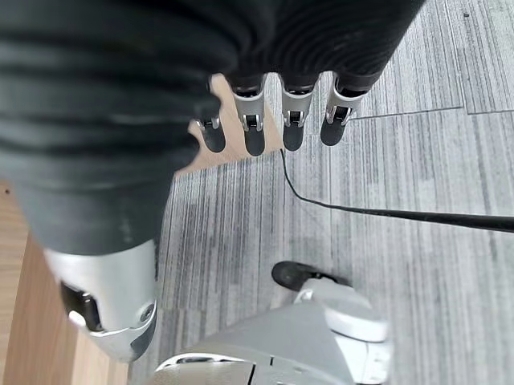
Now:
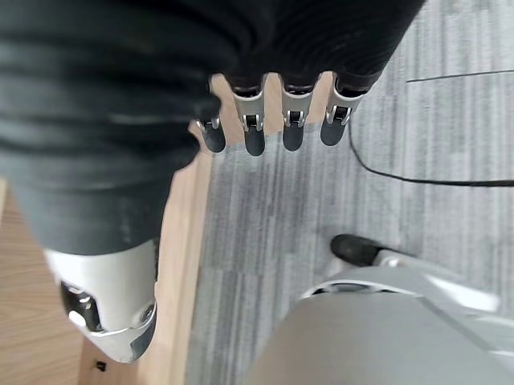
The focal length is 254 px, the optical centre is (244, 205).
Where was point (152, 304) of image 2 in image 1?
on the gripper
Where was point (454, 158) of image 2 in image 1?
[372, 188]
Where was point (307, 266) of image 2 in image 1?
[250, 297]
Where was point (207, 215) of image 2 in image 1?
hidden
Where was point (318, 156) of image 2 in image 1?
[256, 187]
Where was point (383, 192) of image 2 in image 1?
[316, 219]
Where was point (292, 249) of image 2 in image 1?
[235, 279]
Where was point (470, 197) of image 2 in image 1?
[386, 222]
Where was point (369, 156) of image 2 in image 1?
[301, 187]
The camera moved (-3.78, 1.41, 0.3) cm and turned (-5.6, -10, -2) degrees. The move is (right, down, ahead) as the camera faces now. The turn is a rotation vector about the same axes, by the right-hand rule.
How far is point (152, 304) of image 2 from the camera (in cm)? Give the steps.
Match in image 1: it moves with the camera, so can't triangulate
Estimated depth ≈ 9.2 cm
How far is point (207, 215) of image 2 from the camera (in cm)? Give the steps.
Match in image 1: hidden, so can't triangulate
Estimated depth ≈ 78.2 cm
